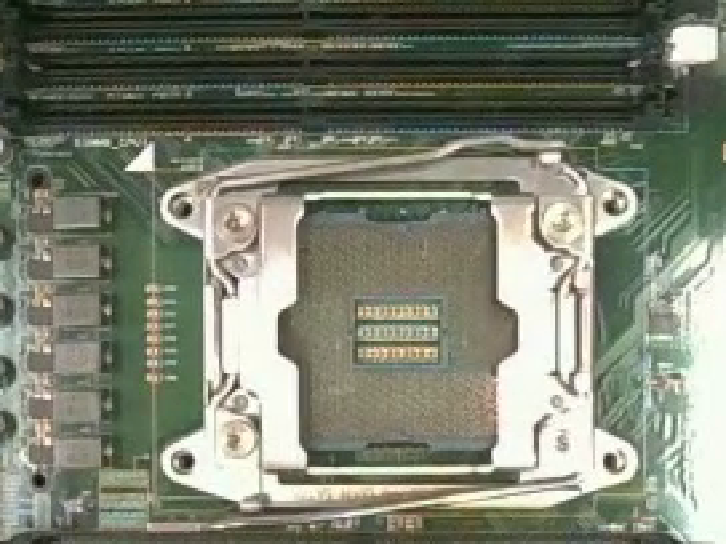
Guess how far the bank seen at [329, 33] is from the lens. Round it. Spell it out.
twenty-four centimetres
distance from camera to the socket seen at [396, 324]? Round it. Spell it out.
twenty-three centimetres
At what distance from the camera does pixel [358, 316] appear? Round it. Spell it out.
twenty-three centimetres
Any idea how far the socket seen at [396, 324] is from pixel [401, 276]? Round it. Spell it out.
one centimetre
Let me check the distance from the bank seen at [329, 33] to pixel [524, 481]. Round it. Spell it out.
eleven centimetres
